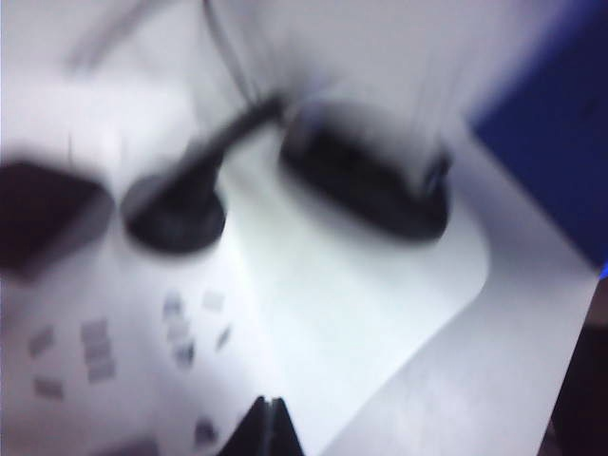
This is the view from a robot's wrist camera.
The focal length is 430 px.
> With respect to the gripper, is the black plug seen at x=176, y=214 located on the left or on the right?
Left
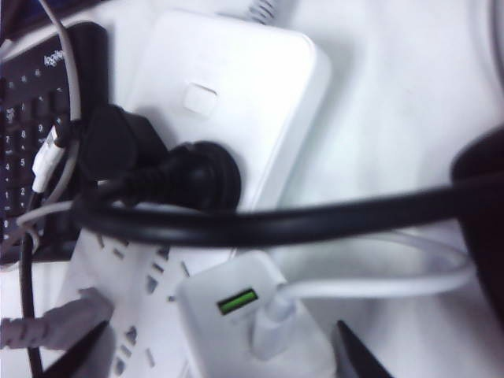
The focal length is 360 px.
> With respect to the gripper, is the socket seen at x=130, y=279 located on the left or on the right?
Left
